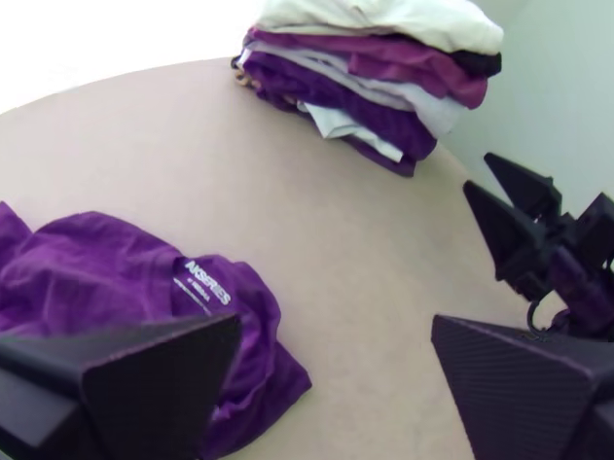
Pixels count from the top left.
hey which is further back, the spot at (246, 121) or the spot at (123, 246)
spot at (246, 121)
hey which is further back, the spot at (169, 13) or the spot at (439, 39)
spot at (169, 13)
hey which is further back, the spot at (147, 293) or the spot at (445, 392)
spot at (445, 392)
